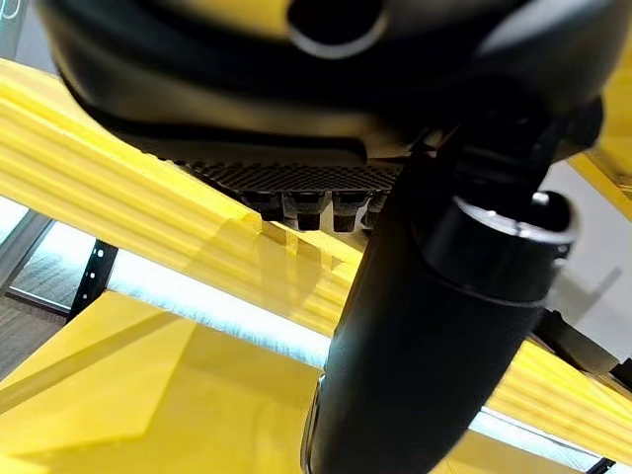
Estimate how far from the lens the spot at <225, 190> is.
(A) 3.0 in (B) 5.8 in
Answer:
(B) 5.8 in
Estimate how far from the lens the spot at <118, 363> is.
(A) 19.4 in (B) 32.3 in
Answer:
(A) 19.4 in
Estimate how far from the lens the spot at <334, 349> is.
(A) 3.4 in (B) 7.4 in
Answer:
(A) 3.4 in
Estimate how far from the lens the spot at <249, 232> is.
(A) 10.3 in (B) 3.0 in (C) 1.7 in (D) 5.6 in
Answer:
(D) 5.6 in
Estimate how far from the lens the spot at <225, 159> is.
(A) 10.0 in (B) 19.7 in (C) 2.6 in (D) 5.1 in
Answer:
(C) 2.6 in
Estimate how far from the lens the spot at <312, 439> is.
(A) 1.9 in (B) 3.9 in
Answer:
(B) 3.9 in
